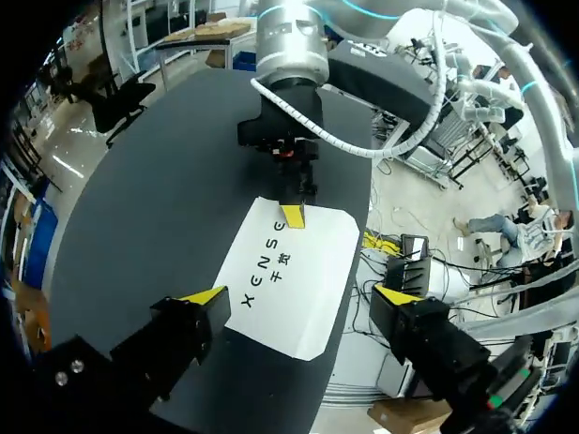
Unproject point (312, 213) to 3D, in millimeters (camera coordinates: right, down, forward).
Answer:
(30, -5, 263)

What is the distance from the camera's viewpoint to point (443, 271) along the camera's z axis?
2.691ft

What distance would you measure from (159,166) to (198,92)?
1.031 ft

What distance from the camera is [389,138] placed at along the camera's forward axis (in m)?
1.22

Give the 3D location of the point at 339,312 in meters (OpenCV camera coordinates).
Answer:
(0.081, 0.159, 0.293)

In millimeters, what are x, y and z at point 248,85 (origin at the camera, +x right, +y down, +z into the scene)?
(-139, -426, 530)

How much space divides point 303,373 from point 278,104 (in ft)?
1.24

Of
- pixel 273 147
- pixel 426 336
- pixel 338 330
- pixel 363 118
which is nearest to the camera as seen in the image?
pixel 426 336

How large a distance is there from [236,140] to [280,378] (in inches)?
18.91

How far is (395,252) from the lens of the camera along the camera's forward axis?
1.14 metres

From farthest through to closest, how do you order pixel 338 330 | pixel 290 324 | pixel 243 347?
pixel 338 330
pixel 243 347
pixel 290 324

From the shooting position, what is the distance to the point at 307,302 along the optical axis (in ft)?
0.67

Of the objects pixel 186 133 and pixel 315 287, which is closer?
pixel 315 287

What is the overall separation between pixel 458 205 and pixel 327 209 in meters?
2.10

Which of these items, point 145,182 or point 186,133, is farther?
point 186,133

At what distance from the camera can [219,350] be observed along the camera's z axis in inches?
9.69

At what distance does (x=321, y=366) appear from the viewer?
25.2 centimetres

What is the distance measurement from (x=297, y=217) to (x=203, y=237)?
0.592 ft

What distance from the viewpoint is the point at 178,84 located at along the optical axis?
0.51 metres

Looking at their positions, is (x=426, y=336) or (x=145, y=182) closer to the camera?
(x=426, y=336)

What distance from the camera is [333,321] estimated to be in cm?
20.4

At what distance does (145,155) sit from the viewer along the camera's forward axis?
374 mm
